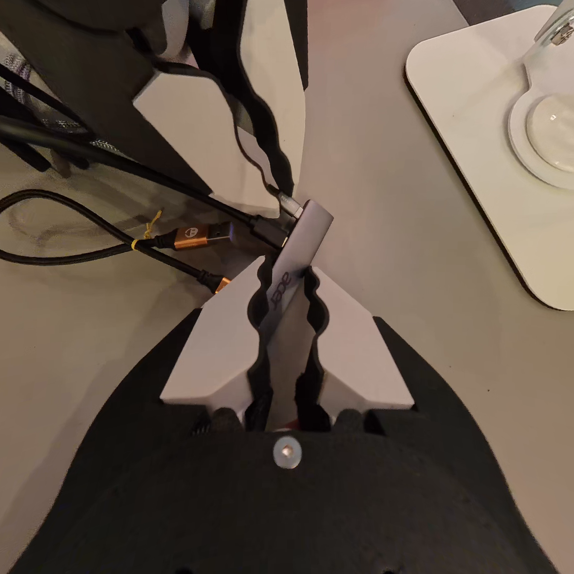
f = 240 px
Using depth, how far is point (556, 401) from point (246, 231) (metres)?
Roughly 0.228 metres in a straight line.
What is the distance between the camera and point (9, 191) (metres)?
0.154 metres, roughly.
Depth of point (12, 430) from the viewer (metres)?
About 0.133 metres.
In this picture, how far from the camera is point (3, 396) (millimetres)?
Depth: 135 millimetres.
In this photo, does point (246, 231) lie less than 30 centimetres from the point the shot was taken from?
Yes.
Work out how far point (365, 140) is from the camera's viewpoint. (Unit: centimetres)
Approximately 17.7 centimetres.
